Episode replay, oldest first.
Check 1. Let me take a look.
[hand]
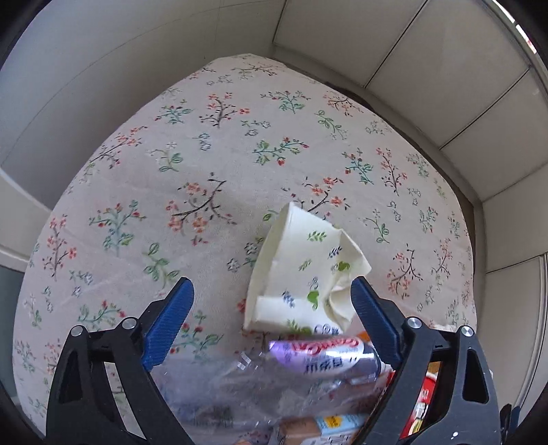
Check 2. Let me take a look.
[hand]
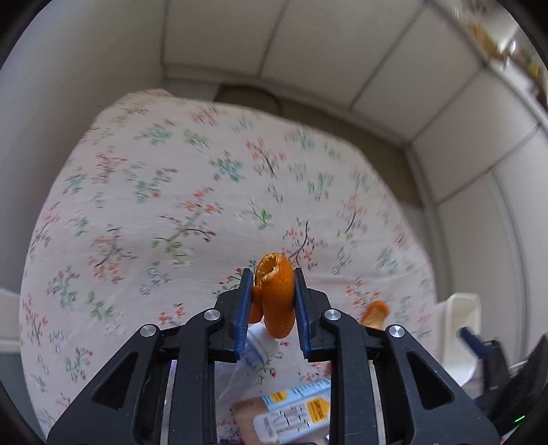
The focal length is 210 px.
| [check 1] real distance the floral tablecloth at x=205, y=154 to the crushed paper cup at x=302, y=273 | 13 centimeters |
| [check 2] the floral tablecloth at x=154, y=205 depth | 18 centimeters |
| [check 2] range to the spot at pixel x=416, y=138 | 83 centimeters |
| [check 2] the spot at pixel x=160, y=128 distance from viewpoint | 22 centimeters |
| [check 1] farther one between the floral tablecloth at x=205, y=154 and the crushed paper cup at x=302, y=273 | the floral tablecloth |
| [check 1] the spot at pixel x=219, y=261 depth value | 15 centimeters |
